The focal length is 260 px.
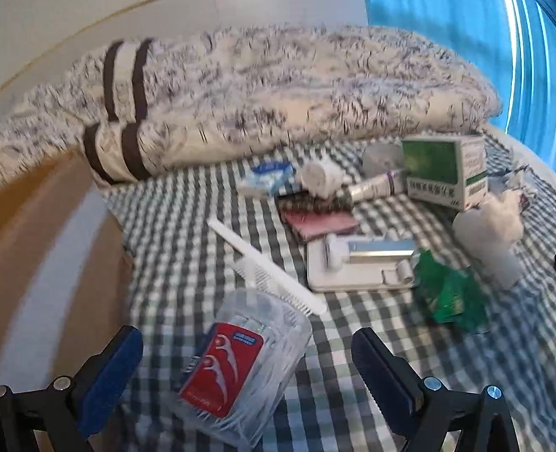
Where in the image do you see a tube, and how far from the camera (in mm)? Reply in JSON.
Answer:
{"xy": [374, 184], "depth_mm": 304}

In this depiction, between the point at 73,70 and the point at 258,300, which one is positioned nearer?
the point at 258,300

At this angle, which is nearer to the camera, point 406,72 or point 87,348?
point 87,348

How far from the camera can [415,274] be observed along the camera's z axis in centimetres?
19.9

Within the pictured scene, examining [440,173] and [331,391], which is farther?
[440,173]

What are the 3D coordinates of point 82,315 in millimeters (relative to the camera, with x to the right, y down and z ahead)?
(-122, 54, 121)

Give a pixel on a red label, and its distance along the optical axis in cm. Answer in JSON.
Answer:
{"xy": [246, 365], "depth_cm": 11.5}

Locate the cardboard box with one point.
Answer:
(16, 262)

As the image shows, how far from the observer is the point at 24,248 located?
0.084 m

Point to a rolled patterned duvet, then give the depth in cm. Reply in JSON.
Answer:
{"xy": [256, 93], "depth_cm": 48.2}

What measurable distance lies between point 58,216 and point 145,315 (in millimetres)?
119

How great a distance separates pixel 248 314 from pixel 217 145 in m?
0.332

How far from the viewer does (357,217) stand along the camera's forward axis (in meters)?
0.286

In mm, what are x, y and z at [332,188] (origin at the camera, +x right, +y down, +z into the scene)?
(67, -46, 313)

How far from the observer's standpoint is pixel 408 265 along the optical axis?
205 mm

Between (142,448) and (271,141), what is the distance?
43.2 cm

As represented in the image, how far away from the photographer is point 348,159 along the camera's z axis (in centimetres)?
38.5

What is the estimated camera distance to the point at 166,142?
1.286ft

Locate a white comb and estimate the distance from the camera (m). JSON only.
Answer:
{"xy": [264, 266], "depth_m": 0.236}

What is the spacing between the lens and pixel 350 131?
0.441 metres

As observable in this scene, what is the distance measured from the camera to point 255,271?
23.1 centimetres

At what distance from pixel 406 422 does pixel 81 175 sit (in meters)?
0.254
